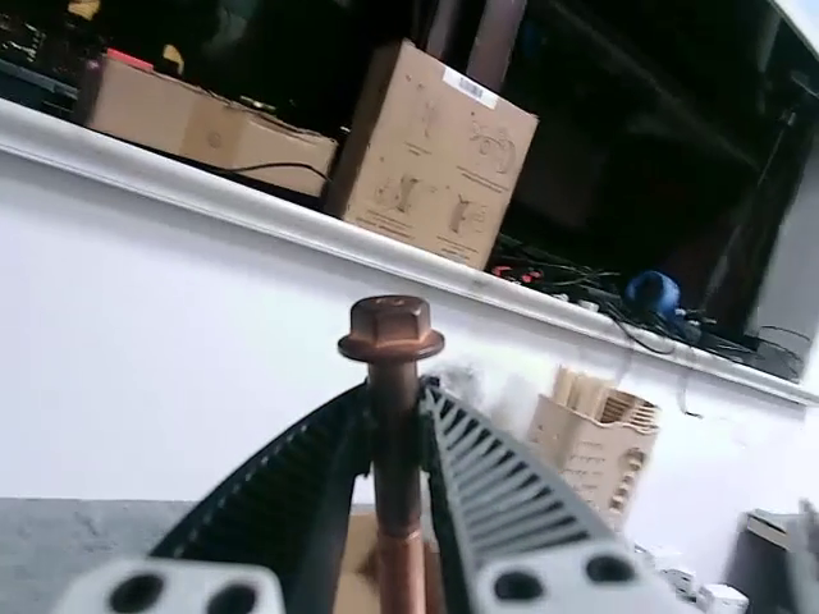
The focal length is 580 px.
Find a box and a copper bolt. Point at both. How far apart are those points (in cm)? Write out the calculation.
Box: at (433, 154), depth ≈ 69.4 cm
Copper bolt: at (390, 335), depth ≈ 12.1 cm
Offset across the image ≈ 19.7 cm
Depth offset = 69.4 - 12.1 = 57.3 cm
Distance = √(offset across the image² + depth offset²) = √(19.7² + 57.3²) = 60.6 cm
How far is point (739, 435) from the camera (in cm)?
111.8
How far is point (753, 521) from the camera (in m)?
1.18
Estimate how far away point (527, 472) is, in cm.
9.8
